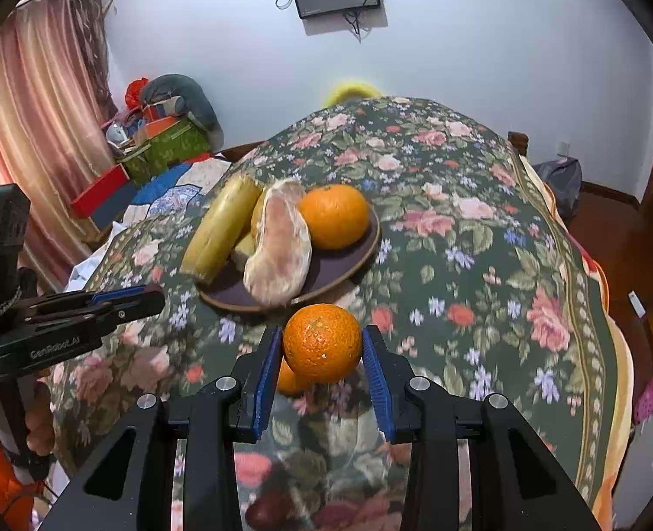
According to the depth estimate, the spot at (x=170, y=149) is 1.263 m from the camera.
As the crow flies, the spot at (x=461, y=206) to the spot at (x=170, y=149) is 1.568 m.
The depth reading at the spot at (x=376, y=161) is 0.403 m.
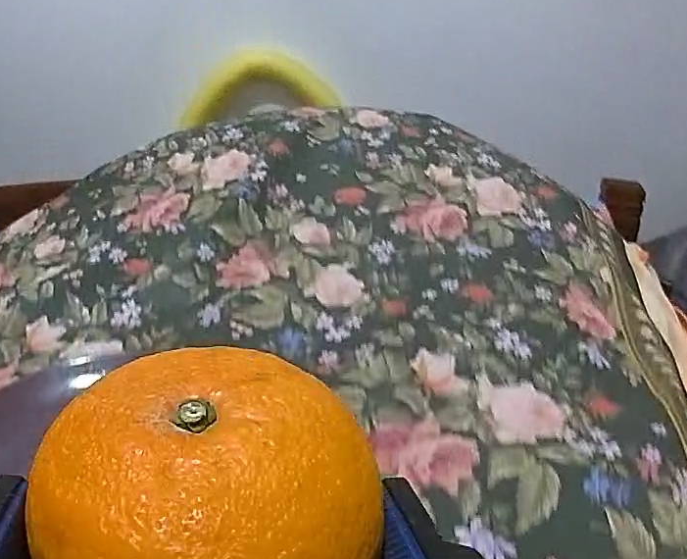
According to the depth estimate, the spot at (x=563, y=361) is 0.364 m from the camera.
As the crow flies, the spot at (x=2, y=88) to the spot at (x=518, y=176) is 1.406 m.
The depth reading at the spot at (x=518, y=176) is 0.579 m.
